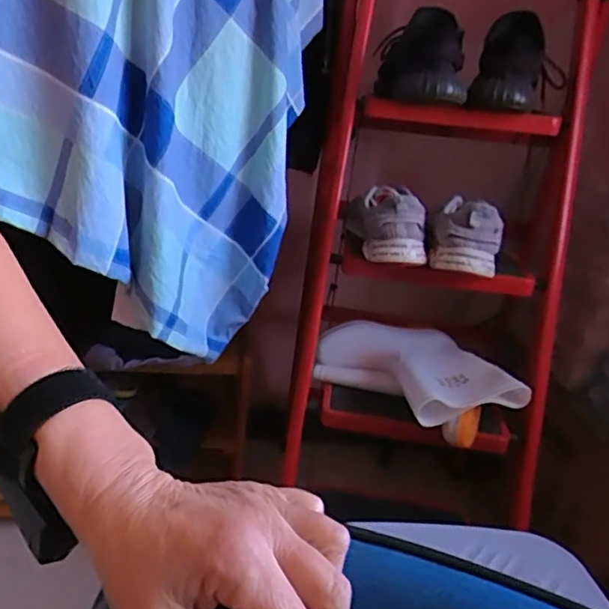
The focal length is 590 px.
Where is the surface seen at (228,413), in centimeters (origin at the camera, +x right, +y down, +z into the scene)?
(-15.4, 21.9, 118.1)

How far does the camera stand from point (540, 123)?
89.0cm

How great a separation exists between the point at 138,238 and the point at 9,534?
842 mm

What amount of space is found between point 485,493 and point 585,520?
251 millimetres

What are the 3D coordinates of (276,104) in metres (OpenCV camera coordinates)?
(-0.037, -0.264, 0.774)

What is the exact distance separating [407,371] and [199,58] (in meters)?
0.547

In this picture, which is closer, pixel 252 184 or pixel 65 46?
pixel 65 46

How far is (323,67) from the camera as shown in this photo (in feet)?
3.470

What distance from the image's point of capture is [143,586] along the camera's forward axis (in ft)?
0.825

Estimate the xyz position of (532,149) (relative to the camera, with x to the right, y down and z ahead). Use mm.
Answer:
(399, -273, 1060)

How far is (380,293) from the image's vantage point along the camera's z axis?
153.9cm

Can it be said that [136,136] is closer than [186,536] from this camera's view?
No

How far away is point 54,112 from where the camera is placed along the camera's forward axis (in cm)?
66.2

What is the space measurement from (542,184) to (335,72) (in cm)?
40.8

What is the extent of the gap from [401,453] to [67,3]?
135.0cm

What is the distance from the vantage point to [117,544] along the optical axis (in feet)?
0.856

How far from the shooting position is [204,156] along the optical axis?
2.549ft

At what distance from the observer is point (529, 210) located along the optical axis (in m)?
1.095

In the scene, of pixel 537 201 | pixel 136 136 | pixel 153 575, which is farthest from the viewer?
pixel 537 201

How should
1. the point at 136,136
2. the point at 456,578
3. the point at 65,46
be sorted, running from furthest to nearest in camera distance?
1. the point at 136,136
2. the point at 65,46
3. the point at 456,578

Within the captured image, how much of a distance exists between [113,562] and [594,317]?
1.070m

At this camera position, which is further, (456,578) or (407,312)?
(407,312)

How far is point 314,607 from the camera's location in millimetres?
254
